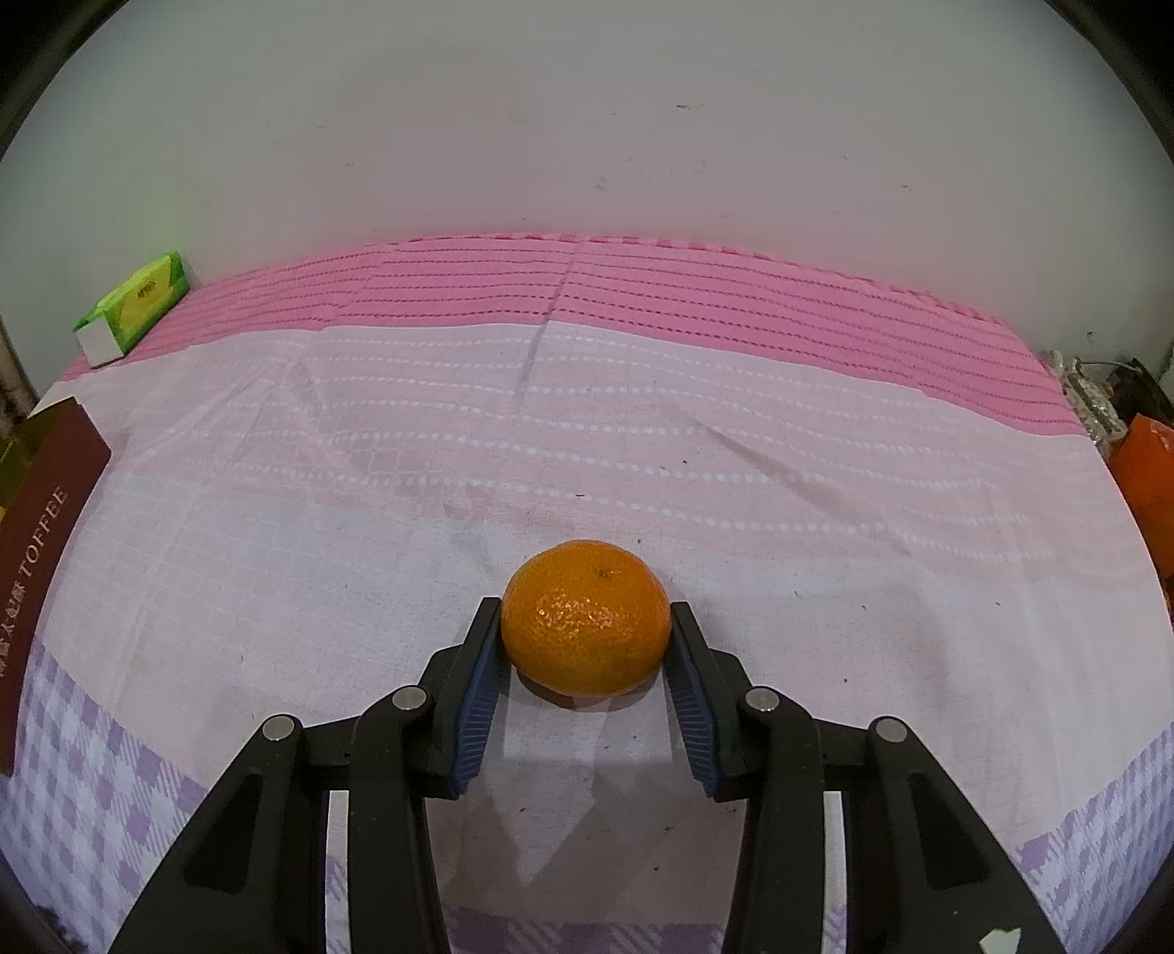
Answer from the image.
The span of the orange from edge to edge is 1.5 in.
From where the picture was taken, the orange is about 3.7 in away.
